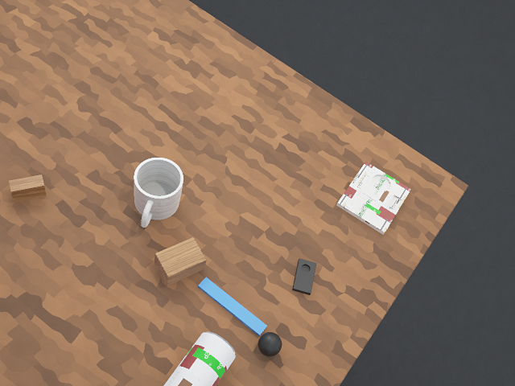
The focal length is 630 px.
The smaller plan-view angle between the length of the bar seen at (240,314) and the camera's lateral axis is 37°.
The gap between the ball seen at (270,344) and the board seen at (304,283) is 9.8 cm.
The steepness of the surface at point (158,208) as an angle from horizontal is 89°.
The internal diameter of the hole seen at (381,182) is 4.0 cm.
